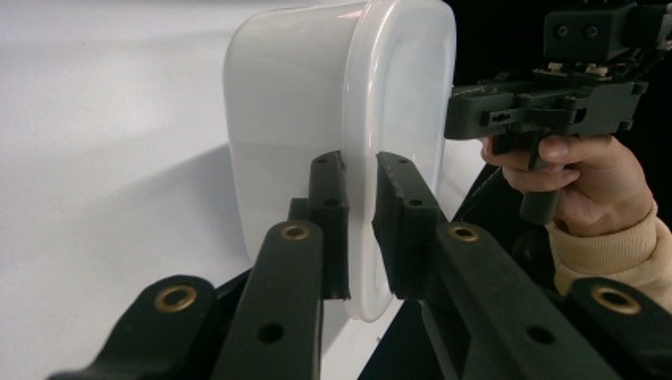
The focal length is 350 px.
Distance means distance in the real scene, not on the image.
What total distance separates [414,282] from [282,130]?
0.08m

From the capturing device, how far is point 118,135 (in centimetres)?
15.7

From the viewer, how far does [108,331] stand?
127 millimetres

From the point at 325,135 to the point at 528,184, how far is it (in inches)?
7.04

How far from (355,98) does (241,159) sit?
0.07 m

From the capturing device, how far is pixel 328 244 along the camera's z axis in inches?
3.25

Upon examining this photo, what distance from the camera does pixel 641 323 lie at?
0.05 m

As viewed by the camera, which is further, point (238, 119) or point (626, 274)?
point (626, 274)

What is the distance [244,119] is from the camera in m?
0.15

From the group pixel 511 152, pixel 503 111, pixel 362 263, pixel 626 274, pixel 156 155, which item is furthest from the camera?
pixel 626 274

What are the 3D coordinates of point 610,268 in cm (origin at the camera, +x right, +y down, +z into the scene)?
(21.6, 6.2, 26.9)

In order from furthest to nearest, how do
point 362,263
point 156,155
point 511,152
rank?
point 511,152 > point 156,155 > point 362,263

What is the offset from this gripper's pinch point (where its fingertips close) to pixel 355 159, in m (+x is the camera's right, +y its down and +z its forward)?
(0.002, -0.006, 0.010)

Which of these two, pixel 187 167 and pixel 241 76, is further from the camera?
pixel 187 167

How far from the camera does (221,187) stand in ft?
0.60

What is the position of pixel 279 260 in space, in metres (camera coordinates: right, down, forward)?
(-0.011, 0.013, 0.066)

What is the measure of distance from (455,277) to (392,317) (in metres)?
0.19

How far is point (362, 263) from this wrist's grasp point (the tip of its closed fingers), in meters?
0.04

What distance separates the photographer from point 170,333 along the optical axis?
51 mm

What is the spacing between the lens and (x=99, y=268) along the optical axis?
13.3 cm

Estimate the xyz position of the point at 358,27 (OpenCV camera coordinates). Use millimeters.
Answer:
(7, -52, 110)

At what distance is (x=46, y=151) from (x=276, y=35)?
102mm

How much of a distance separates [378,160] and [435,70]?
0.09 metres

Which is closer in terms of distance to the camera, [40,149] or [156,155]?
[40,149]

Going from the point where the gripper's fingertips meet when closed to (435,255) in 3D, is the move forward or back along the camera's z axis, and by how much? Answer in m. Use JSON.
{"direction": "back", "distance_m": 0.035}

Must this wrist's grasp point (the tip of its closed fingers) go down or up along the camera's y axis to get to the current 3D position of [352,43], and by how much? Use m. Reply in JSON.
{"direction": "up", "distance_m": 0.042}

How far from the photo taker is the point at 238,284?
0.07 m
